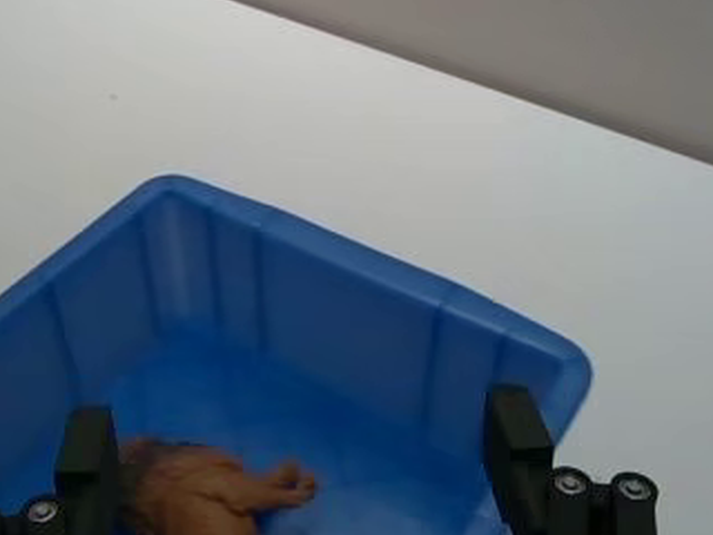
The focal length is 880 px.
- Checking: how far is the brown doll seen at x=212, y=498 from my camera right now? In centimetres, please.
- About 27.9 centimetres.
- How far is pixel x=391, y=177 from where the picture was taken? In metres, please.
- About 0.461 metres.
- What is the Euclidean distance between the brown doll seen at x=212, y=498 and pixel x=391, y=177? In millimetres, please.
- About 227 millimetres.
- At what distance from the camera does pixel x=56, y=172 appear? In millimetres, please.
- About 451 millimetres.
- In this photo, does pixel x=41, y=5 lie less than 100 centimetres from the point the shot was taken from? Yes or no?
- Yes.
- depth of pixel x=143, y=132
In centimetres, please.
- About 48.1 centimetres.
